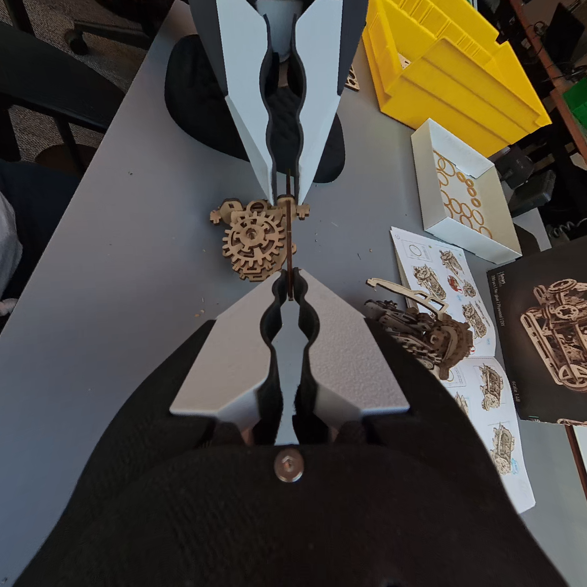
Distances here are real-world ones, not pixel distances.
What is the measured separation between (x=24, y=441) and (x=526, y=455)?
1.447ft

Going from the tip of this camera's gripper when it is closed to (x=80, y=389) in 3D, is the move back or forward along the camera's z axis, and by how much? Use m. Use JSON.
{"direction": "back", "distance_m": 0.019}

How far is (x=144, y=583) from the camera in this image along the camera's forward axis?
3.7cm

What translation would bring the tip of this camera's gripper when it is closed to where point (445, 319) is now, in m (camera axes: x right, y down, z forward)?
(0.127, 0.035, 0.050)

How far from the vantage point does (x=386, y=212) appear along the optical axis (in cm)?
30.7

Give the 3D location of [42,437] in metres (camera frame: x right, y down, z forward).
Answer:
(-0.124, 0.071, 0.122)

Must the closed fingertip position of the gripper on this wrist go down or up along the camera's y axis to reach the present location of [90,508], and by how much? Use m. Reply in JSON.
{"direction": "down", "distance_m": 0.055}

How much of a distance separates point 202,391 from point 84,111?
1.265 ft

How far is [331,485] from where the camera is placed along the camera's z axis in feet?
0.155

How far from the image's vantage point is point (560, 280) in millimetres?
288

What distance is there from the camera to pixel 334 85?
0.459ft

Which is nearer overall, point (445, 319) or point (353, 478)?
point (353, 478)

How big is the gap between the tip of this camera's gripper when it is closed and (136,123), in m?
0.179

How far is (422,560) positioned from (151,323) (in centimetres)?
16.5

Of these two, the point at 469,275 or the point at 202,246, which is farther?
the point at 469,275

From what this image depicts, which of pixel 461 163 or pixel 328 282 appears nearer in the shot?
pixel 328 282

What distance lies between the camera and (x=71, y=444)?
0.126 m

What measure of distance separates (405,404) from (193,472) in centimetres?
5.3

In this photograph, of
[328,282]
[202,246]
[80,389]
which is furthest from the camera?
[328,282]

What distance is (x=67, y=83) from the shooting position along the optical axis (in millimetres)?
282

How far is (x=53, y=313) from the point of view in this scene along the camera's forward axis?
139mm

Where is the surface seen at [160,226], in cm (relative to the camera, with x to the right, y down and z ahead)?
(-9.7, -4.9, 18.0)

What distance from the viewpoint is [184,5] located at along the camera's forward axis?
0.857ft

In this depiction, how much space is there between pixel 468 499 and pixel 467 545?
1.0cm

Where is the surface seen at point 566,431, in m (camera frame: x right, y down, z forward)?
(0.369, 0.186, 0.332)

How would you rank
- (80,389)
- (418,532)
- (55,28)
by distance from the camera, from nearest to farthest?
(418,532) < (80,389) < (55,28)

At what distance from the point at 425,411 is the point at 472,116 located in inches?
20.07
